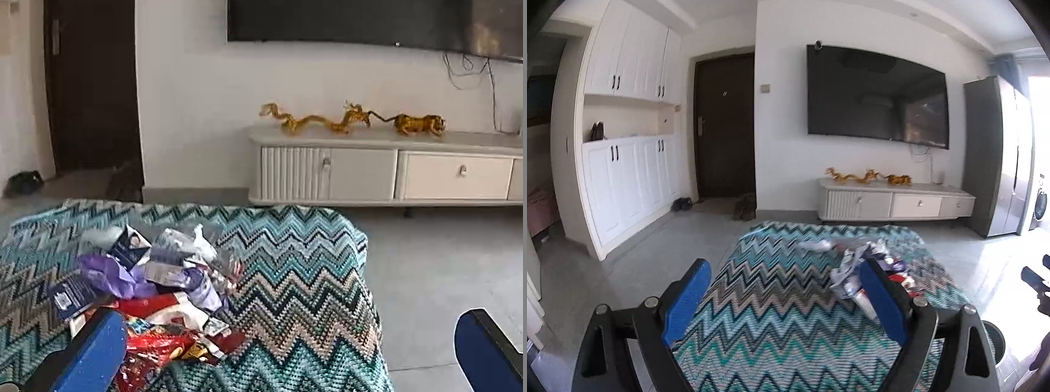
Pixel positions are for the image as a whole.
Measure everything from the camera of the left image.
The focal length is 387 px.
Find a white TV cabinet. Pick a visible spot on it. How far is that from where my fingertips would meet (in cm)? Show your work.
Where the fingertips would meet: at (293, 306), depth ≈ 12.9 cm
White TV cabinet: at (421, 169), depth ≈ 163.3 cm
Forward = object depth - fingertip depth = 163.3 - 12.9 = 150.4 cm
Right of the fingertips ≈ 57.7 cm
Down from the fingertips ≈ -17.2 cm
Total distance = sqrt(forward^2 + right^2 + down^2) = sqrt(150.4^2 + 57.7^2 + (-17.2)^2) = 162.0 cm
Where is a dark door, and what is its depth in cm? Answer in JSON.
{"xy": [90, 38], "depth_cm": 224.3}
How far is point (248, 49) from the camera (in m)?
1.713
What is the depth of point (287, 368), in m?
0.320
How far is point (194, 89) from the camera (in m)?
1.782
